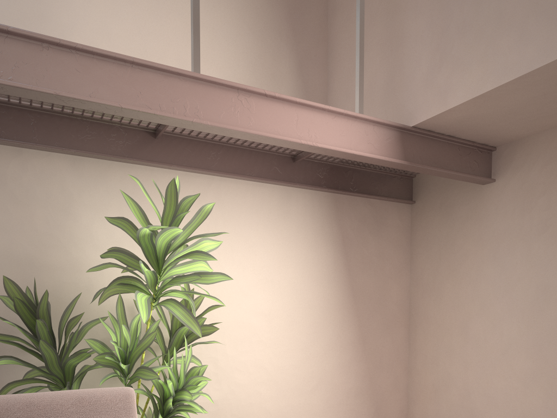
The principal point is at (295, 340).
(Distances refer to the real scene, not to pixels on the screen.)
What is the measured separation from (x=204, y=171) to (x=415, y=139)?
1.19 m

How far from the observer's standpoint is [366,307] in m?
3.50

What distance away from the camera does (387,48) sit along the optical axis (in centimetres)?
282

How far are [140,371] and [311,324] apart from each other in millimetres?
1467

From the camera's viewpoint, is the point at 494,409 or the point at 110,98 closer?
the point at 110,98

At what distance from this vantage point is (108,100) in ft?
6.25

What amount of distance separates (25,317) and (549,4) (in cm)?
251

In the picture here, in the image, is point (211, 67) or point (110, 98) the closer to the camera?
point (110, 98)

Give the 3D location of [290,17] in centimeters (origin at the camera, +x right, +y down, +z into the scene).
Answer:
(-3, -209, 319)

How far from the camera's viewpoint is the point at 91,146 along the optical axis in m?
2.54

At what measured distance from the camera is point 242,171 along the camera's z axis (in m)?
2.96

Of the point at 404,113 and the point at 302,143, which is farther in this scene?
the point at 404,113

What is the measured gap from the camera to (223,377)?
9.80ft

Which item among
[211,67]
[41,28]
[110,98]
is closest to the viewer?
[110,98]

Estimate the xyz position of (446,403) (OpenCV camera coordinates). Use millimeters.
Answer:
(1044, 429, 3406)

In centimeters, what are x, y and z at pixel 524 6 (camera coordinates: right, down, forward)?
(96, -140, 207)

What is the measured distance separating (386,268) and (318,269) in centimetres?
58

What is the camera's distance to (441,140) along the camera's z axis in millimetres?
2813

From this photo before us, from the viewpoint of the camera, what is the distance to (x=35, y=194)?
244cm

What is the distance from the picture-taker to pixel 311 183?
126 inches

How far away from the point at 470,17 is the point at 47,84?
189 centimetres

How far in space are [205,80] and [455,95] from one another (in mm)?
1202

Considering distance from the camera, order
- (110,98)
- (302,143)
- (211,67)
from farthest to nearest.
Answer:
(211,67)
(302,143)
(110,98)
